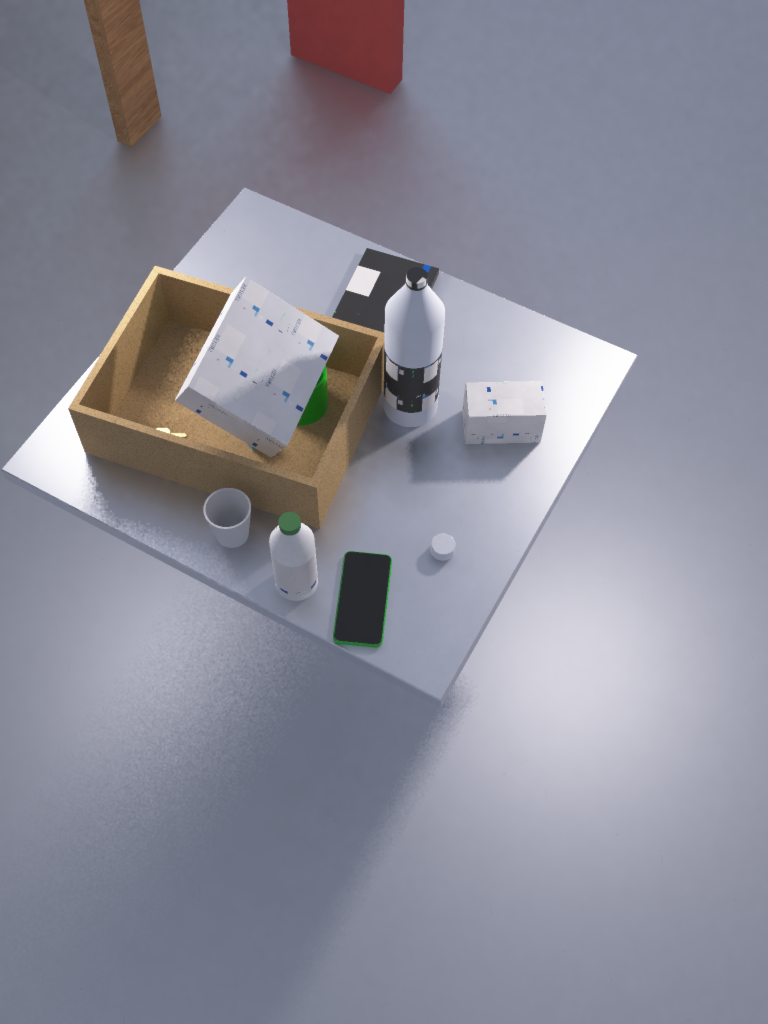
<question>Could you estimate how far the bottle near 293,558 is from the camera?</question>
<answer>Approx. 1.6 meters.</answer>
<question>Looking at this photo, what's the depth of the phone near 362,599?</question>
<answer>Approx. 1.7 meters.</answer>
<question>Report the depth value at the spot at 152,382.</question>
<answer>Approx. 1.9 meters.</answer>
<question>What's the camera depth reading for the cup near 228,514?</question>
<answer>Approx. 1.8 meters.</answer>
<question>Is the spot at 531,401 nearer to the point the photo was taken from than the spot at 369,907?</question>
<answer>Yep.</answer>
<question>What depth does the camera see the spot at 340,609 at?</question>
<answer>Approx. 1.7 meters.</answer>
